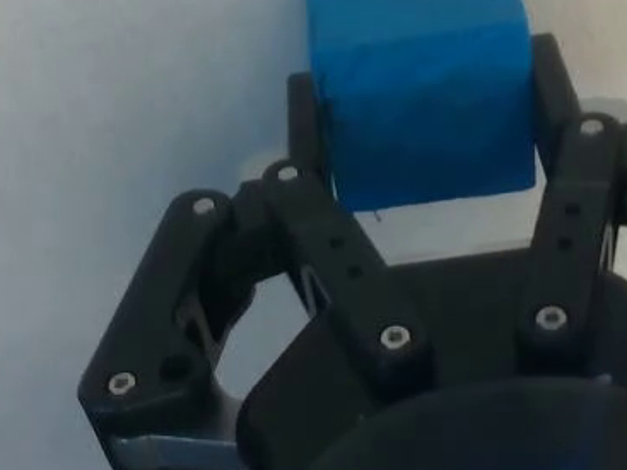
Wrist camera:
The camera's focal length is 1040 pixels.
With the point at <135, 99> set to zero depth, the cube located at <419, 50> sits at -2.9 inches.
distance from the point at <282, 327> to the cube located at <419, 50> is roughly 6.2 inches
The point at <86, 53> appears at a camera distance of 11.5 inches.
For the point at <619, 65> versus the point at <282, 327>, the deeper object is the point at <282, 327>.
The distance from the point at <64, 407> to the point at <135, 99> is 5.7 inches.
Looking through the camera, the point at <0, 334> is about 14.4 inches away.
